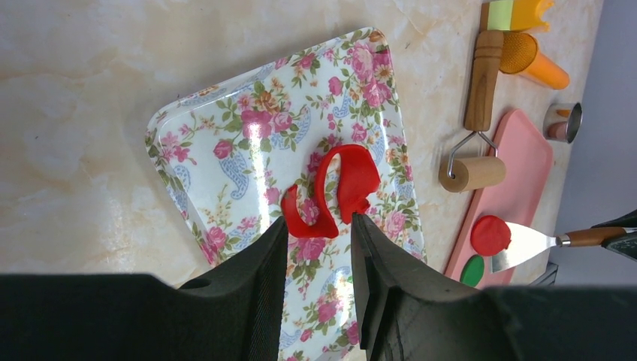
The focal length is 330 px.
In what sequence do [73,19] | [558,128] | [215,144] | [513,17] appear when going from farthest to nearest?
1. [558,128]
2. [513,17]
3. [215,144]
4. [73,19]

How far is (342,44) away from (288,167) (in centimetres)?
11.2

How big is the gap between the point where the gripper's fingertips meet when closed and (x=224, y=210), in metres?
0.119

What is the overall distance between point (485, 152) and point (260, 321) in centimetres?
46.4

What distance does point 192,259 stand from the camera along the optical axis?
0.774 ft

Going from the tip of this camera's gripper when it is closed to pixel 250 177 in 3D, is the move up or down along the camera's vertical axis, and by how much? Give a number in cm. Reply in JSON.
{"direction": "up", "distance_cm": 2.2}

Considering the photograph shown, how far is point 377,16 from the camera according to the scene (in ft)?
0.954

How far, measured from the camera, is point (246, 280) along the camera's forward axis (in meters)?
0.075

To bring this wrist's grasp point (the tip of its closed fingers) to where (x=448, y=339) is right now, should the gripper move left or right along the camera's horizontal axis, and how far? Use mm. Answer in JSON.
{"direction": "right", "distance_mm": 17}

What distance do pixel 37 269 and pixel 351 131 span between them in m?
0.240

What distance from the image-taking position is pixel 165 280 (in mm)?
227

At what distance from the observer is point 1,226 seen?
0.170 metres

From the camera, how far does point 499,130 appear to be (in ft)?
1.511

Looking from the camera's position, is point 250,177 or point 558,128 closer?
point 250,177

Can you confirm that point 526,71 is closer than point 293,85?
No

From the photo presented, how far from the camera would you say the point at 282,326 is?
29.9 cm

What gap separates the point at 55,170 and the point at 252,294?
0.177 m

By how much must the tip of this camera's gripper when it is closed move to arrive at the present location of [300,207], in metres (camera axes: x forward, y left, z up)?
(0.131, 0.020, -0.004)

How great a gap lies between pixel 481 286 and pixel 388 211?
0.303 meters

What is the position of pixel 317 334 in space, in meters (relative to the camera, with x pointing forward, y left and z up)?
(0.329, 0.007, -0.156)

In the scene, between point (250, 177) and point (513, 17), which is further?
point (513, 17)

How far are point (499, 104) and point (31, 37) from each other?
494 millimetres

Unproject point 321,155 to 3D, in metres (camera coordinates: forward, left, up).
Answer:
(0.282, 0.002, 0.022)

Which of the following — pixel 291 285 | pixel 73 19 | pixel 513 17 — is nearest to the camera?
pixel 73 19

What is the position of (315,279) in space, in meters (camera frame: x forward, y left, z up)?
(0.309, 0.008, -0.094)

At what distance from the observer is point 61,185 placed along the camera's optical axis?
0.594 ft

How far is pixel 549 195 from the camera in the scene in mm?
658
